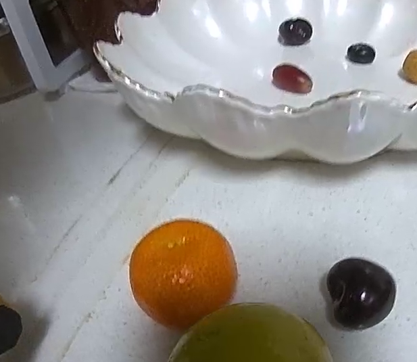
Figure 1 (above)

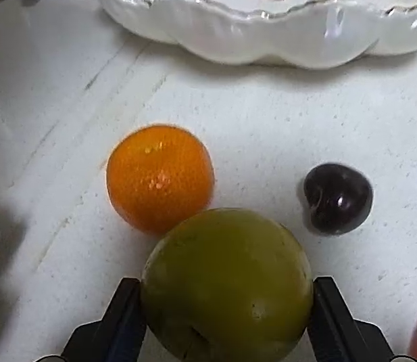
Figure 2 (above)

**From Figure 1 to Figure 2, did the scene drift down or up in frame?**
up

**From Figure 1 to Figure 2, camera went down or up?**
down

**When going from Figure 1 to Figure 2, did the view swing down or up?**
down

